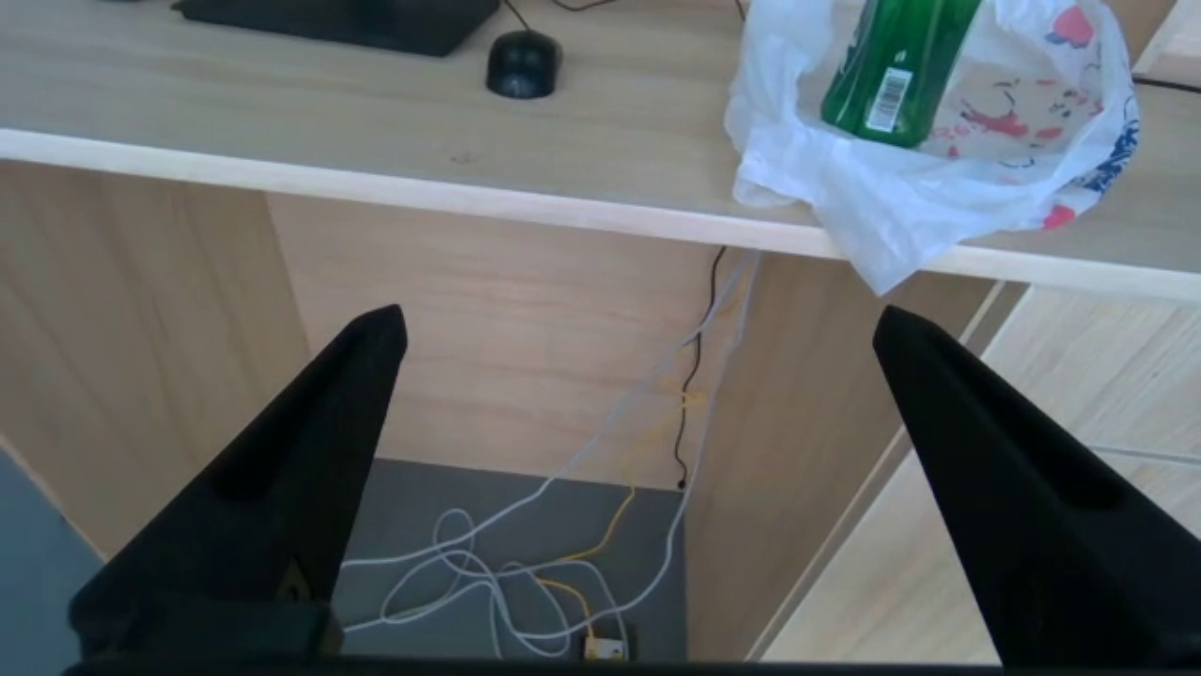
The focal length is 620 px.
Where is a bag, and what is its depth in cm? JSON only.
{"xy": [1019, 160], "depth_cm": 34.7}
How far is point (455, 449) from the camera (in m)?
1.21
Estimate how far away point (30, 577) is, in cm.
102.7
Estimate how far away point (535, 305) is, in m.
0.94
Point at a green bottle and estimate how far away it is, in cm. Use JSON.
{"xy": [882, 100], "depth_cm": 36.0}
